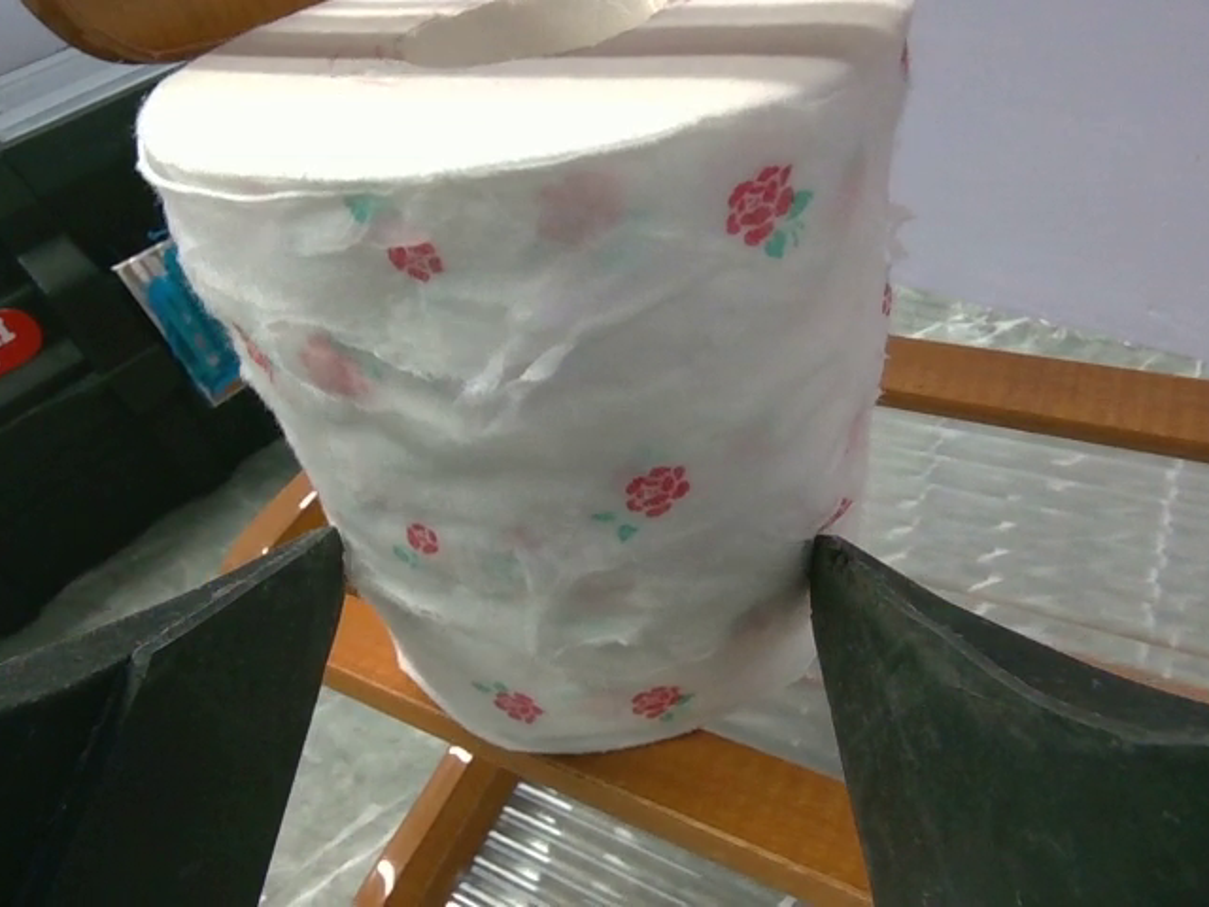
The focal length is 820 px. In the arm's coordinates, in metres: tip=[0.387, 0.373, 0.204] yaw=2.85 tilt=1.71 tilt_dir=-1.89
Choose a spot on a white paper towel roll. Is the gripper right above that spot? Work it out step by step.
White paper towel roll: at (535, 259)
Going straight down, the gripper lands at: (570, 552)
Gap right in the picture: about 0.013 m, ignoring height (the point only appears left of the landing spot because of the viewpoint)
Gap up in the picture: about -0.022 m, ignoring height (the point only appears above the landing spot because of the viewpoint)
Picture right, in the arm's axes = (cos(yaw), sin(yaw)) = (cos(2.85), sin(2.85)) = (-0.958, 0.287)
Picture up, in the arm's axes = (-sin(yaw), cos(yaw)) = (-0.287, -0.958)
Move = gap right * picture right + gap up * picture up = 0.013 * (-0.958, 0.287) + (-0.022) * (-0.287, -0.958) = (-0.006, 0.025) m
New position = tip + move = (0.387, 0.373) + (-0.006, 0.025) = (0.381, 0.398) m
Length of the move = sqrt((-0.006)^2 + 0.025^2) = 0.026 m
Lined up (within 0.02 m)? 0.026 >= 0.02, so no
